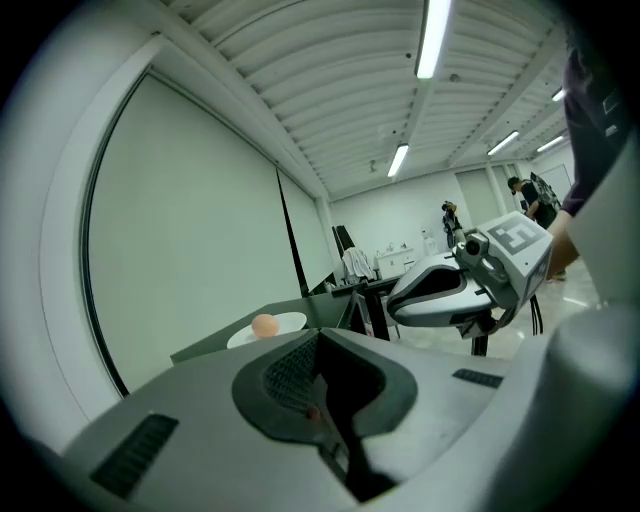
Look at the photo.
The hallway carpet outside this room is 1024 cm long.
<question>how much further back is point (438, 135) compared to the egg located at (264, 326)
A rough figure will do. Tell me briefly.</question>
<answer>It's 205 centimeters farther away.</answer>
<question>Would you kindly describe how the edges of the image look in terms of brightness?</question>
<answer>Dark, with black corners</answer>
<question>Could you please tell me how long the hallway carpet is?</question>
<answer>The hallway carpet is 1024 cm long.</answer>
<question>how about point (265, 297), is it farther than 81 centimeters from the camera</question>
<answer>Yes</answer>
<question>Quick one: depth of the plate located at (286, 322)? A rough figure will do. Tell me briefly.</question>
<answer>The depth is 29 centimeters.</answer>
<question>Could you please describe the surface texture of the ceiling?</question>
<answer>Ridged, with parallel corrugations</answer>
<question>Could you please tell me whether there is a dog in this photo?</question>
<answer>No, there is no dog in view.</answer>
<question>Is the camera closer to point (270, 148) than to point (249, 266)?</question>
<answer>No</answer>
